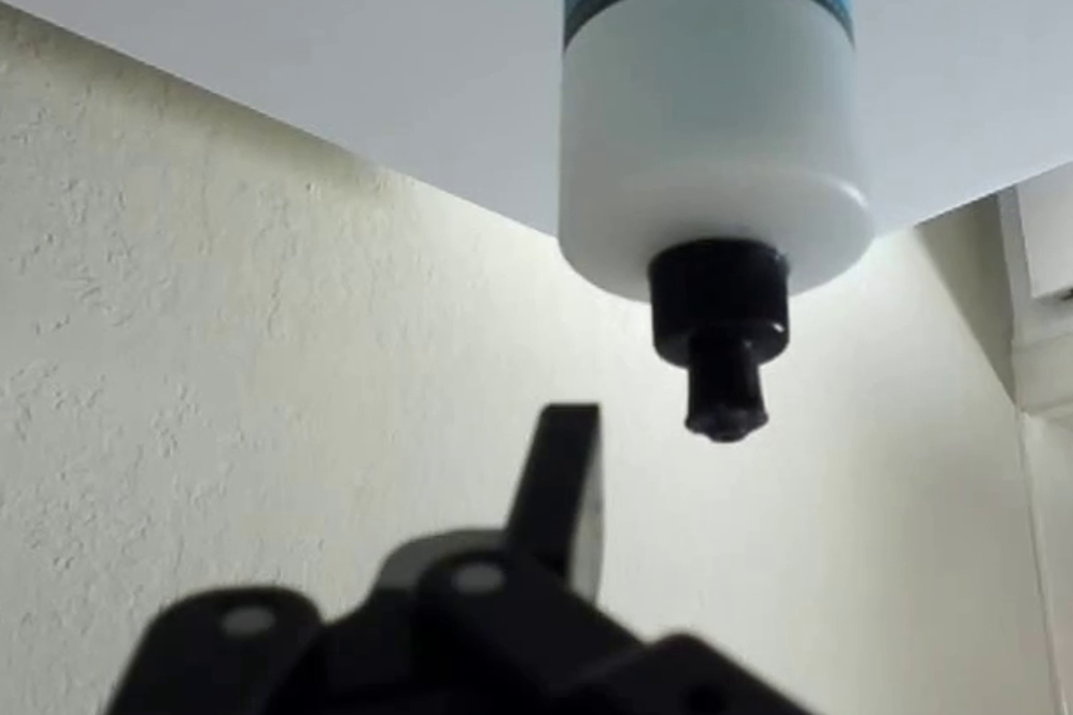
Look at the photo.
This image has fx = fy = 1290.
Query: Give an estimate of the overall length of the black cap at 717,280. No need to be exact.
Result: 4 cm or so.
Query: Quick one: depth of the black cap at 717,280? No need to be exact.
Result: The depth is 24 cm.
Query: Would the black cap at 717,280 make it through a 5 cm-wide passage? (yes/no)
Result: Yes.
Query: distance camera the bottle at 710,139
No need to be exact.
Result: Maybe 23 cm.
